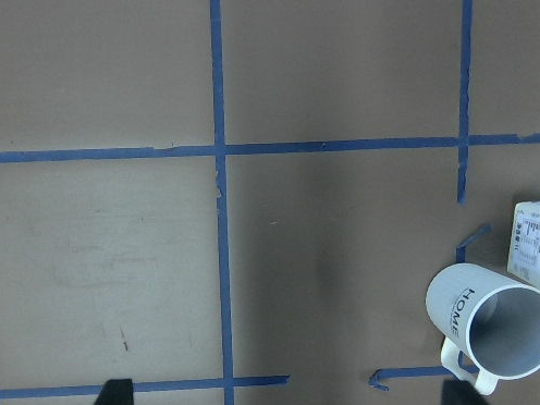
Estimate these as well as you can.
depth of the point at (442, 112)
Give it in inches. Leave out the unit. 19.9
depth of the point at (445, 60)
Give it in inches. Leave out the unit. 19.7
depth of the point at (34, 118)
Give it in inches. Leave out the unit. 18.5
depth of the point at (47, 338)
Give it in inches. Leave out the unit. 19.5
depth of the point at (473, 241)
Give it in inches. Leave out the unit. 20.6
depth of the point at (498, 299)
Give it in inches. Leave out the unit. 20.6
